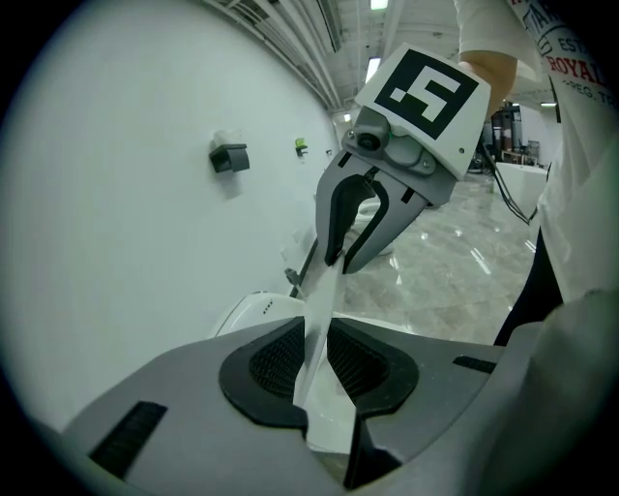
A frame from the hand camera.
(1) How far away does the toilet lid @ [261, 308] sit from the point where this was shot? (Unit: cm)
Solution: about 40 cm
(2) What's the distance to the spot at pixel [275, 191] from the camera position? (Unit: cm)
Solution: about 106 cm
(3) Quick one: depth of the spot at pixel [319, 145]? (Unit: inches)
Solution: about 95 in
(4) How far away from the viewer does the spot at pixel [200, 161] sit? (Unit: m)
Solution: about 0.51 m
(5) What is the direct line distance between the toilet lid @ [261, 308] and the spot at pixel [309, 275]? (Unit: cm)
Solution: about 100 cm
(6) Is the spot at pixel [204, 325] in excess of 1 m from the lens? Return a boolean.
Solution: false
